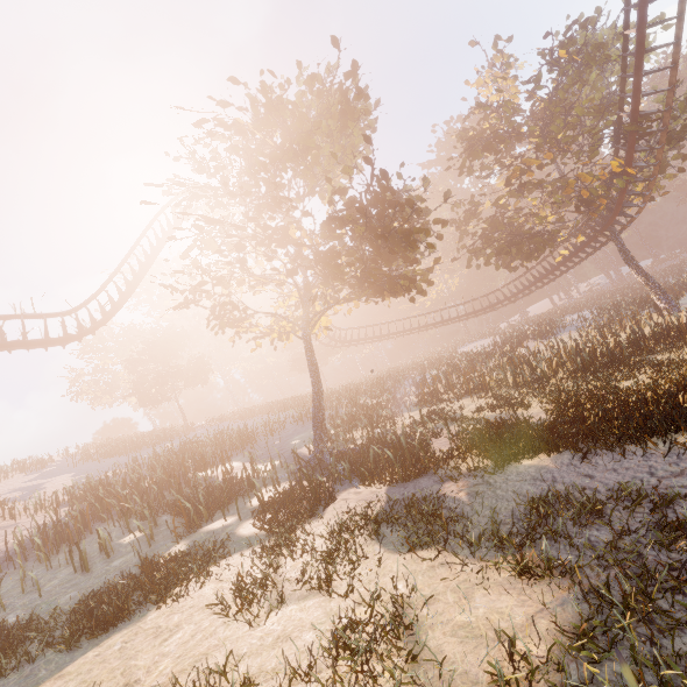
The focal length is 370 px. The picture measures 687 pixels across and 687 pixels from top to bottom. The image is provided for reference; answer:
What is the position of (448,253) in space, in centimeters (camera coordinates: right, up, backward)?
(1552, 1324, -5519)

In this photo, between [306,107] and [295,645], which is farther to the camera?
[306,107]

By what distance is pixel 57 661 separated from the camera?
22.1 feet

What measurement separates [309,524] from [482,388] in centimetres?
1366

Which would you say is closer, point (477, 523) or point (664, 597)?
point (664, 597)

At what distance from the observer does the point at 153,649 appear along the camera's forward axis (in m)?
6.27

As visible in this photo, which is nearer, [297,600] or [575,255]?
[297,600]

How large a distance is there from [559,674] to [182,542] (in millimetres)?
10238

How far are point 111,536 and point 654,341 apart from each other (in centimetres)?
2392

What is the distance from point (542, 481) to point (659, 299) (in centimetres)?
2382

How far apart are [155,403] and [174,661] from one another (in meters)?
41.1

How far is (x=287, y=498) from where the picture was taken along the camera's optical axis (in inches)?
419

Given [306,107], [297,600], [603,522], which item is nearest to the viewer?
[603,522]

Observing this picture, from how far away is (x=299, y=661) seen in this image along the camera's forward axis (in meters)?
4.61

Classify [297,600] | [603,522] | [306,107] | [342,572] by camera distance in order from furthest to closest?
[306,107], [342,572], [297,600], [603,522]

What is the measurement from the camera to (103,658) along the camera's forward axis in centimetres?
644

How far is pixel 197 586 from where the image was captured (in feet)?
26.2

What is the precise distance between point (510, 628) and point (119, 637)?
711cm

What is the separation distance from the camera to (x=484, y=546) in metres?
6.07

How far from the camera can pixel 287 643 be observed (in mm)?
5360

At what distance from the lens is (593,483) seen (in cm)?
687

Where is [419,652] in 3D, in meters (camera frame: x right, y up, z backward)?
(0.88, -3.59, -4.23)

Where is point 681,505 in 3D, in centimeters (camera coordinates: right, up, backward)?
(496, -238, -539)
